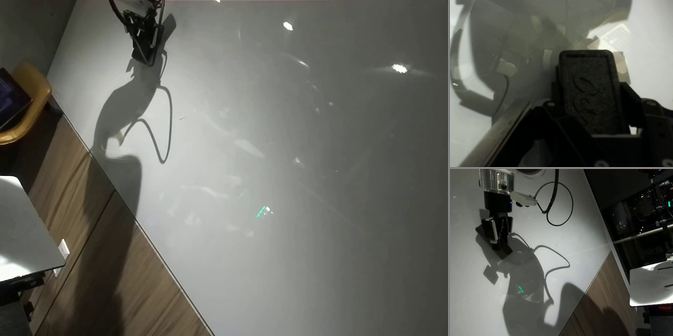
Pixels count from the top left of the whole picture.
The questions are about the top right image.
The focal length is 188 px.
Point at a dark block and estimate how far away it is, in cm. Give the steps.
Pixel: (589, 84)
Endpoints: (562, 98), (620, 87)
Apparent size = sqrt((620 - 562)**2 + (98 - 87)**2) = 59 px
Real size ~ 4.8 cm
Depth = focal length * real size / apparent size = 188 * 4.8 / 59 = 15.3 cm
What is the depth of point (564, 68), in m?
0.154
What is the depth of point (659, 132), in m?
0.089
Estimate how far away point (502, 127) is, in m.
0.099
